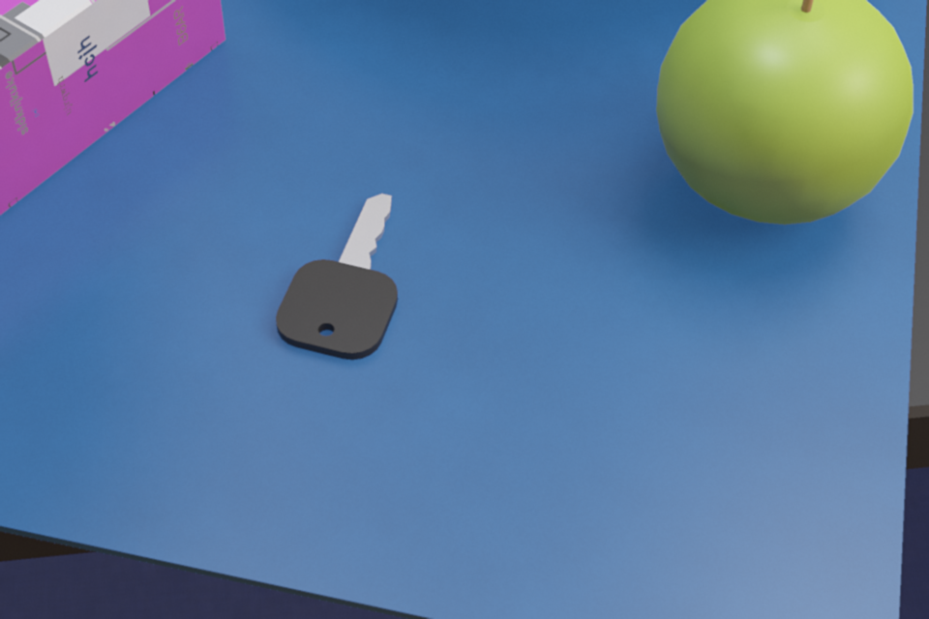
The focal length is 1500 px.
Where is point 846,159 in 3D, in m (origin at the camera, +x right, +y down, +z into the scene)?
(0.090, -0.035, 0.353)

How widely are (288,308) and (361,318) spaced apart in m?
0.018

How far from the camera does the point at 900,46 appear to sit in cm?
36.2

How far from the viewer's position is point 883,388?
35.7 centimetres

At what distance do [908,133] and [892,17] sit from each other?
4.9cm

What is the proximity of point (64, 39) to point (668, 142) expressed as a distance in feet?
0.500

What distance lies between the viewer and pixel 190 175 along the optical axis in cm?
39.6

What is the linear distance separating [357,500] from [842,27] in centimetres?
15.8

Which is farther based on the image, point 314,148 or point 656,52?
point 656,52

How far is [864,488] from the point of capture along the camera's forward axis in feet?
1.113

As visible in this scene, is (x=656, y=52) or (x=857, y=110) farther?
(x=656, y=52)

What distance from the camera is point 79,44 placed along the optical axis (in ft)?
1.241

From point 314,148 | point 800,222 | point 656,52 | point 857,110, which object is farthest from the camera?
point 656,52

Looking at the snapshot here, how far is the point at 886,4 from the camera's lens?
44.7cm

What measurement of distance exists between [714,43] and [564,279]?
68mm

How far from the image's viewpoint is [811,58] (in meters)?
0.347

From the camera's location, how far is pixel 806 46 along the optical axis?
1.143 ft

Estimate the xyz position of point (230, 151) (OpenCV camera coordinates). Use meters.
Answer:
(-0.063, -0.042, 0.402)

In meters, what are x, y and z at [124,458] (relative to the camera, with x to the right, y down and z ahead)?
(-0.077, 0.034, 0.340)

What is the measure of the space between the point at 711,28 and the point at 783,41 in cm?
1.9

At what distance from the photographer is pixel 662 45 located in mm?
433

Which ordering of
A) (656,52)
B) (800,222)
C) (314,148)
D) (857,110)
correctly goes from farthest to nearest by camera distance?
(656,52) → (314,148) → (800,222) → (857,110)

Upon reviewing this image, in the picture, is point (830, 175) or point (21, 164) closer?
point (830, 175)
